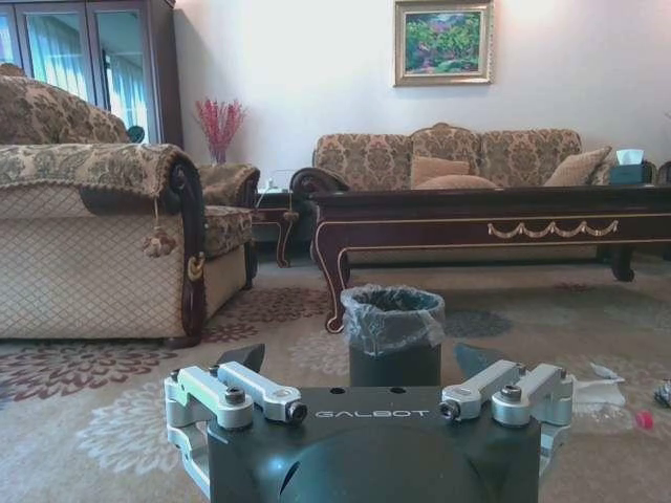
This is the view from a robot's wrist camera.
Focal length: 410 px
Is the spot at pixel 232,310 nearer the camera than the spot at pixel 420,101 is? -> yes
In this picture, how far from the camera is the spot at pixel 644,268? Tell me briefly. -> Maybe 2.51 metres.
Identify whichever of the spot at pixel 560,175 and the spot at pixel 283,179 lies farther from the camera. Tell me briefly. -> I think the spot at pixel 283,179.
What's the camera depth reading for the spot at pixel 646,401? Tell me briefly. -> That's 0.99 metres.
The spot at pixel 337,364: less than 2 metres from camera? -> yes
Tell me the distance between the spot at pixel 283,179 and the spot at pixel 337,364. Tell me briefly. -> Estimated: 2.55 metres.
